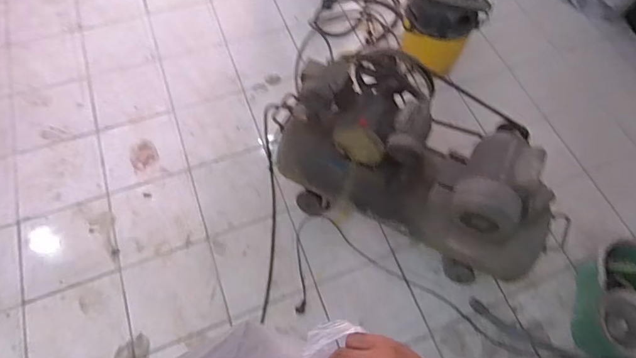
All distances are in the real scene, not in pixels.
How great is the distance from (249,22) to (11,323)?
157.6 cm

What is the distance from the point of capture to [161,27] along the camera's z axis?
7.145ft

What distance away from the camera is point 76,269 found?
1580 mm

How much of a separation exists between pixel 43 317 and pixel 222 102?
40.26 inches

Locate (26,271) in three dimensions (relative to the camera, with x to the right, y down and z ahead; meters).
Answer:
(-1.024, 0.324, 1.596)

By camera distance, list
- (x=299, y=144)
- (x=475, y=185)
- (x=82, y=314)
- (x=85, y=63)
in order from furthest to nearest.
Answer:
1. (x=85, y=63)
2. (x=82, y=314)
3. (x=299, y=144)
4. (x=475, y=185)

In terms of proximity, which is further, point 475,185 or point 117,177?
point 117,177

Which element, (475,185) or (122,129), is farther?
(122,129)

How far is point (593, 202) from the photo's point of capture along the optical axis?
5.167 ft

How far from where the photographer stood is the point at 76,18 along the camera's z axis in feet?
7.258

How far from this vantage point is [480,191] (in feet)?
3.340

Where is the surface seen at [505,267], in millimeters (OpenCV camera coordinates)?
(576, 271, 1235)

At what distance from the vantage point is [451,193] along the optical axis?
3.519ft

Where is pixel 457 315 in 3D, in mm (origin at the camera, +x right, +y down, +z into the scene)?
(499, 485, 1452)

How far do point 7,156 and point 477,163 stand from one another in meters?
1.834

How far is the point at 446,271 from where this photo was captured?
1487 millimetres

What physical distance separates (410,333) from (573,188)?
3.076 feet

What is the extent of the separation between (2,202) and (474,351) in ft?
6.060

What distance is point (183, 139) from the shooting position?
5.923 ft

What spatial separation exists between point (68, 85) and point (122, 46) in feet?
0.995

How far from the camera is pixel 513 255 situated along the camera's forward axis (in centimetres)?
117.8

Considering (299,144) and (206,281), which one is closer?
(299,144)

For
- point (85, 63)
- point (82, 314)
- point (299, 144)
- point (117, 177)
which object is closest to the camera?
point (299, 144)
